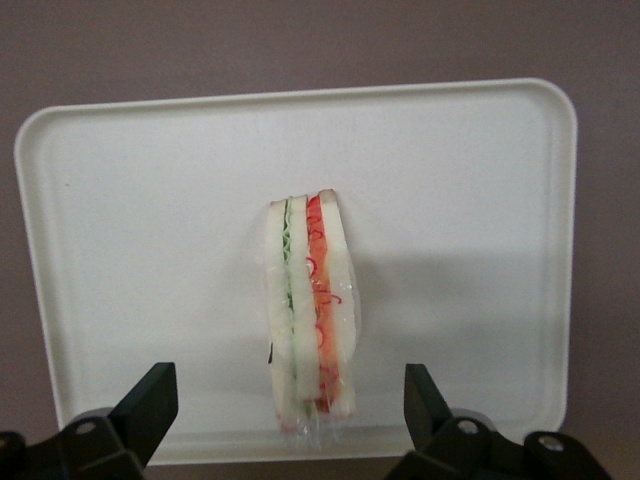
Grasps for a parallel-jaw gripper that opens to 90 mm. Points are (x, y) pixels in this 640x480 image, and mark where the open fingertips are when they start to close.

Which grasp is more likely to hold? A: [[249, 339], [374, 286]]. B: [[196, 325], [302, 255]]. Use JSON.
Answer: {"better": "A", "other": "finger_hits_object"}

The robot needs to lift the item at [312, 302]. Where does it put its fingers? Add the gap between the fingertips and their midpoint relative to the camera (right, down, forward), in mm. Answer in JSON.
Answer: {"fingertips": [[257, 316], [370, 309]], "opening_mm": 72, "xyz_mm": [-6, 43, 246]}

